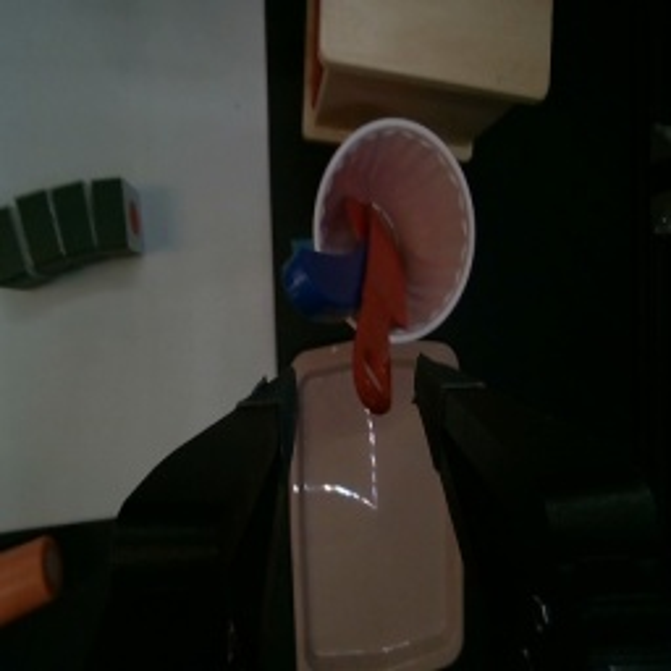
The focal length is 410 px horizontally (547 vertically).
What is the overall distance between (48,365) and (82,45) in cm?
17.8

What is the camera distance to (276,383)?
126mm

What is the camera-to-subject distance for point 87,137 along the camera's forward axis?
29.9cm

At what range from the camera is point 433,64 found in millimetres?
241

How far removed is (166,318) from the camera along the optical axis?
1.023 ft

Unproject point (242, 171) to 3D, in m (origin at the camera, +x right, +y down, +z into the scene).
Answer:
(-0.075, -0.097, 0.320)

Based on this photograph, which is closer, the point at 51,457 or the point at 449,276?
the point at 449,276

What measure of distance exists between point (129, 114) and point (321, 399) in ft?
0.719

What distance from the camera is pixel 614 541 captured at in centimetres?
7.0

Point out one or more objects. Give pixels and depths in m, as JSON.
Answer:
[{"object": "red knife", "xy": [381, 328], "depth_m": 0.211}, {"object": "blue knife", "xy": [321, 271], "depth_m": 0.201}, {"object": "pink plate", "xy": [368, 538], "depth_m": 0.343}]

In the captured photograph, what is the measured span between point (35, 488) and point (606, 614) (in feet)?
1.167

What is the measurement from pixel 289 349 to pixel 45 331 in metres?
0.178

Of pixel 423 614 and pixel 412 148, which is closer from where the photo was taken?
pixel 412 148

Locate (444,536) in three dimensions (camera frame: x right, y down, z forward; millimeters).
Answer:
(92, 130, 354)

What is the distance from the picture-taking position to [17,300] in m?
0.293

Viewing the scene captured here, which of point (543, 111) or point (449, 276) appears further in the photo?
point (543, 111)

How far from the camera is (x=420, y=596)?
13.78 inches

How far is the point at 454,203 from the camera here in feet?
0.823
